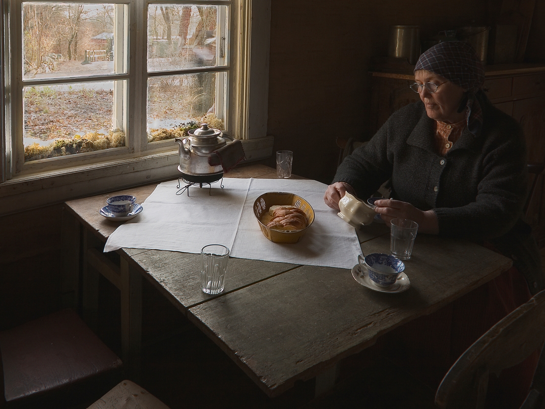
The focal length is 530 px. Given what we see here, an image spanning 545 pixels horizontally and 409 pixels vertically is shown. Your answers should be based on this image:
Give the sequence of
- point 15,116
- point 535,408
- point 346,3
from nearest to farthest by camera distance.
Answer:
point 535,408
point 15,116
point 346,3

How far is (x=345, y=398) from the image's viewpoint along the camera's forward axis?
156cm

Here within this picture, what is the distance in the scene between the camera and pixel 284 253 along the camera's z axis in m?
1.66

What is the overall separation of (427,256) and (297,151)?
1406 mm

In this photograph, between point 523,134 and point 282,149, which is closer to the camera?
point 523,134

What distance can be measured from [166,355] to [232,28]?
1597 millimetres

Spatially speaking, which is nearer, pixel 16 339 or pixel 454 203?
pixel 16 339

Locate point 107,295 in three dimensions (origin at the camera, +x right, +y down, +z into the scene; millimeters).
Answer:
(-735, 404, 2368)

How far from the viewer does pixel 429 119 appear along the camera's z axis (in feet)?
6.99

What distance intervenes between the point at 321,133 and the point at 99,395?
1851 millimetres

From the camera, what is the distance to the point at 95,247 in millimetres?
2134

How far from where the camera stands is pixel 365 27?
3.04 m

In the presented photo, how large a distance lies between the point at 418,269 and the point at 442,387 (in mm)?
690

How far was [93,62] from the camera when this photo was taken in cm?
213

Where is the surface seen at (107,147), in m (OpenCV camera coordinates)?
(-0.70, -0.24, 2.27)

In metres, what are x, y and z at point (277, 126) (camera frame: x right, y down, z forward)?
(0.03, -0.42, 2.83)

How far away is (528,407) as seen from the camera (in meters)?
1.28

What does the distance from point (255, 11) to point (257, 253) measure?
1371mm

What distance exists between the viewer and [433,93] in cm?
199

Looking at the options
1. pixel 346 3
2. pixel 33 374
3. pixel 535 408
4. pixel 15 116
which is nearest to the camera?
pixel 535 408

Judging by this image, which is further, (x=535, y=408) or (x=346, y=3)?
(x=346, y=3)

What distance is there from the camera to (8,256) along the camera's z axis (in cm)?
205

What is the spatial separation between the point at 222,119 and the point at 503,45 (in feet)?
6.66
